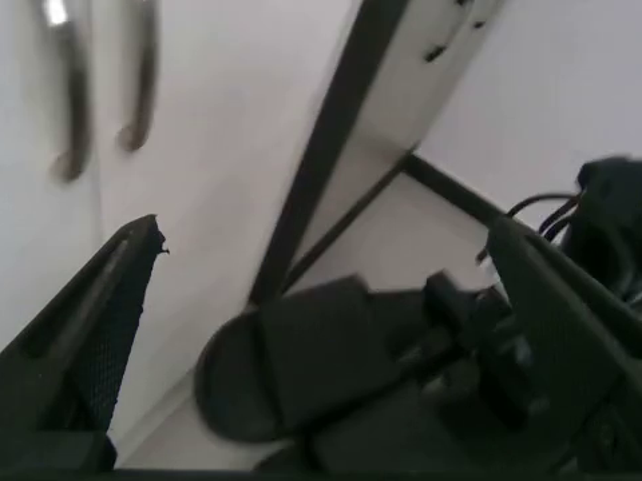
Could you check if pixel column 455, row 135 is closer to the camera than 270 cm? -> yes
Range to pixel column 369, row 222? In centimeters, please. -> roughly 144.9 cm
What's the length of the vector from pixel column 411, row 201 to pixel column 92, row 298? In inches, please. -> roughly 62.1 in
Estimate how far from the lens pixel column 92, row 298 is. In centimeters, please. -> roughly 8.7 cm
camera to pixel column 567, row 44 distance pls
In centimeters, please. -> roughly 130.6 cm
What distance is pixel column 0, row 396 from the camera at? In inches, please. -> roughly 2.6 in
